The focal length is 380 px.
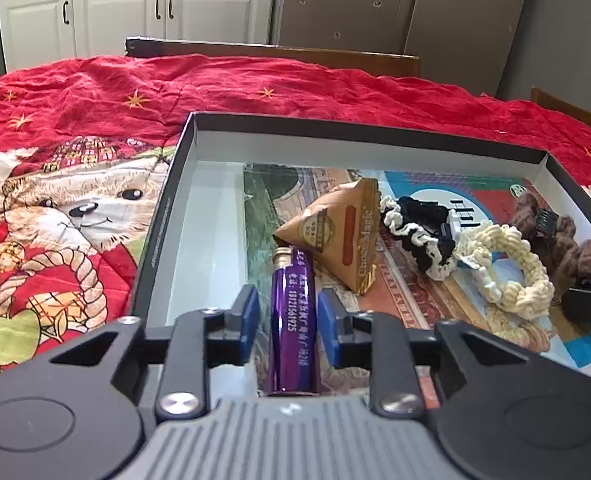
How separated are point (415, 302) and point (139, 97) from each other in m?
0.30

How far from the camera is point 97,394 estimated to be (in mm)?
60

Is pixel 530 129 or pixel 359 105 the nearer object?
pixel 359 105

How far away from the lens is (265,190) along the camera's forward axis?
0.24 meters

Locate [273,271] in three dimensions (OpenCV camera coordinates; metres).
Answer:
(-0.011, 0.016, 0.190)

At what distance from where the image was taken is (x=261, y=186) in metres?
0.25

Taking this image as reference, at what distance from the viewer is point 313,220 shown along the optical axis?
0.19 metres

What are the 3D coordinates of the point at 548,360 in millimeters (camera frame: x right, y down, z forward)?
(56, 28, 67)

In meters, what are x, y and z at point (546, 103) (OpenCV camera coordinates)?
(0.473, -0.244, 0.560)

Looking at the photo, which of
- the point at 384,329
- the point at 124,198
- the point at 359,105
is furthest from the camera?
the point at 359,105

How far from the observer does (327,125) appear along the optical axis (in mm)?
262

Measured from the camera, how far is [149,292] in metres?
0.15

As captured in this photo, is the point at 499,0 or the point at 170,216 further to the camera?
the point at 499,0

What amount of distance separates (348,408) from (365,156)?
0.23 meters

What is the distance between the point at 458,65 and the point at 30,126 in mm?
1380

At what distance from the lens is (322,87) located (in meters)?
0.39

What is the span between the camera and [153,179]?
0.826ft

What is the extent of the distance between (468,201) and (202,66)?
0.33 meters

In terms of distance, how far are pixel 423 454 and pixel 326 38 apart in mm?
1298

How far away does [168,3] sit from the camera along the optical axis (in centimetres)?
127.6

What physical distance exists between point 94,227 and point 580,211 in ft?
1.21

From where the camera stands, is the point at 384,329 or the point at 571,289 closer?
the point at 384,329

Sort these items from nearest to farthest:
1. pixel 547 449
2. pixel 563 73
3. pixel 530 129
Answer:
1. pixel 547 449
2. pixel 530 129
3. pixel 563 73
